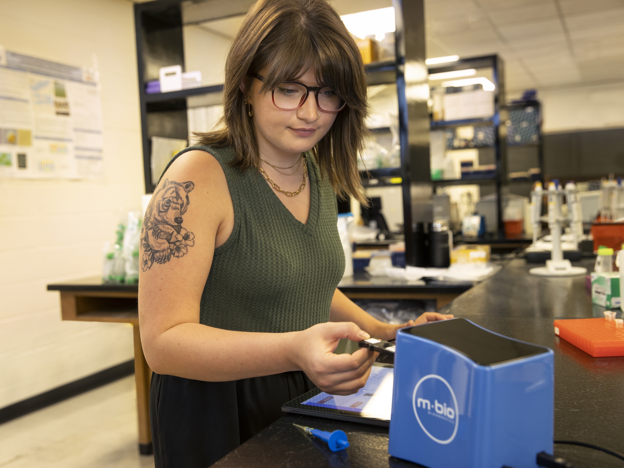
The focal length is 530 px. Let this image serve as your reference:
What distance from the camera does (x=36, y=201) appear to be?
3.55 metres

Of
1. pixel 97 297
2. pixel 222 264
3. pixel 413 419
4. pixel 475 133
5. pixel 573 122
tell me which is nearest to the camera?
pixel 413 419

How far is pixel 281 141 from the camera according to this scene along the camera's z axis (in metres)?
1.06

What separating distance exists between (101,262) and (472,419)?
3941 millimetres

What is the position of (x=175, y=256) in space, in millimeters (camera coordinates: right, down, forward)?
(-230, 38, 894)

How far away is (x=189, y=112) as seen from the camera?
11.5 ft

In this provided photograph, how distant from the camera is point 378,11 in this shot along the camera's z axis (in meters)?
3.43

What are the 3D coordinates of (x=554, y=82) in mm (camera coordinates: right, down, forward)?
(4168, -2611, 9289)

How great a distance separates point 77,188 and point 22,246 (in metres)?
0.61

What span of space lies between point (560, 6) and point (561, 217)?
3.79 m

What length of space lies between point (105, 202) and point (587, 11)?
5043mm

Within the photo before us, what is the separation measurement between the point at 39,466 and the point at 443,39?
225 inches

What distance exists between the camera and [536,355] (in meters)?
0.58

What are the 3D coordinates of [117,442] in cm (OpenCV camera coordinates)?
(-108, 116, 292)

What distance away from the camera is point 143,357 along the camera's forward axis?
2.58 meters

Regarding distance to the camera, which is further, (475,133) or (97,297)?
(475,133)

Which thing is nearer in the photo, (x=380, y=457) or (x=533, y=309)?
(x=380, y=457)

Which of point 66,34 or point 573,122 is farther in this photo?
point 573,122

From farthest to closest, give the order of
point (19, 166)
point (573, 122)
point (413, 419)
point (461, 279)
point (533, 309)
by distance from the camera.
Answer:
point (573, 122), point (19, 166), point (461, 279), point (533, 309), point (413, 419)

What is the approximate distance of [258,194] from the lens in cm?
107

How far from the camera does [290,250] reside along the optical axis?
3.53 ft

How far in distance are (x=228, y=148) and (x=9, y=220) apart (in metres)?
2.89

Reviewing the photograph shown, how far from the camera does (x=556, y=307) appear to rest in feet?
5.26
